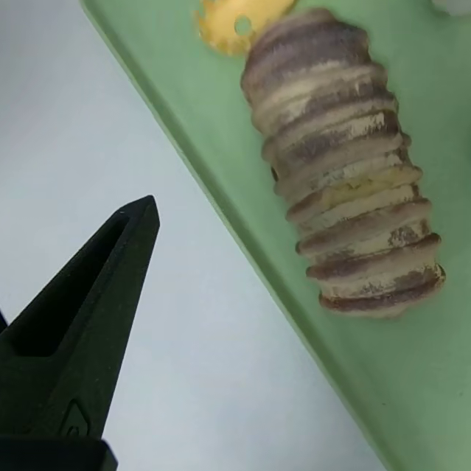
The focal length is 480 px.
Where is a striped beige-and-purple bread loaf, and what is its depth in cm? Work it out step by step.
Location: (324, 105)
Edge pixels: (289, 16), (396, 316)
Size in the image = sqrt((396 - 289)^2 + (316 - 16)^2) = 319 px
Real size ≈ 15.5 cm
Depth = focal length * real size / size in the image = 480 * 15.5 / 319 = 23.3 cm
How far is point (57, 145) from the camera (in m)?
0.282
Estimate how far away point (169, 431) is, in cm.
25.8
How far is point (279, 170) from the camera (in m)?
0.232
